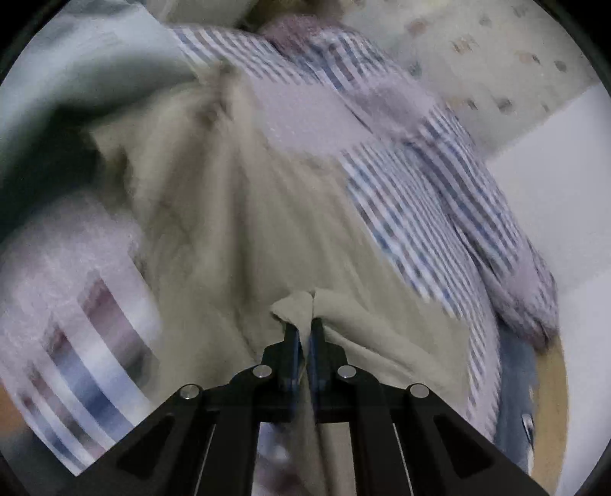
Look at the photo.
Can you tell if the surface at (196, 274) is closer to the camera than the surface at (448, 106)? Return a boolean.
True
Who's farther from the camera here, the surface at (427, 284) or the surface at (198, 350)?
The surface at (427, 284)
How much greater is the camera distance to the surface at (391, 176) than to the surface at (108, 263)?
36.3 centimetres
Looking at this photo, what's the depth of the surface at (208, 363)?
11.3 centimetres
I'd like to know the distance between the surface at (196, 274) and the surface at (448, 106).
94.6 centimetres
